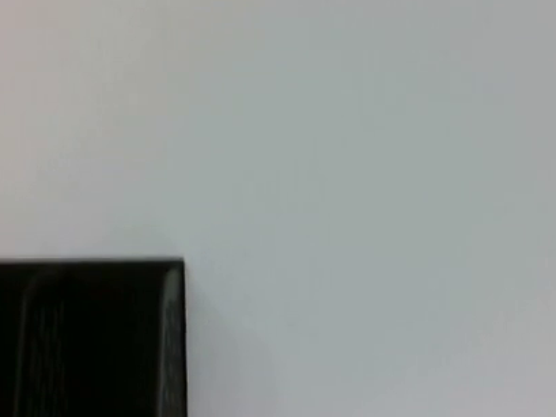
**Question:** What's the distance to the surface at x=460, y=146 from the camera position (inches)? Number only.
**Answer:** 23.1

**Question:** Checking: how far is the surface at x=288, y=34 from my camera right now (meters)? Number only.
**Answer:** 0.588

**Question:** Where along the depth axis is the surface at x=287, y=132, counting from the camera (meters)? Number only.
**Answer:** 0.589

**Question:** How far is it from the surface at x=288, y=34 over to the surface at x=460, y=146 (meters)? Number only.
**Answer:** 0.145

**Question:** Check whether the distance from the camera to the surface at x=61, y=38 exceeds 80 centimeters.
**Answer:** Nope

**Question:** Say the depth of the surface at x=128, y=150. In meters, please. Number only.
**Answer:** 0.590

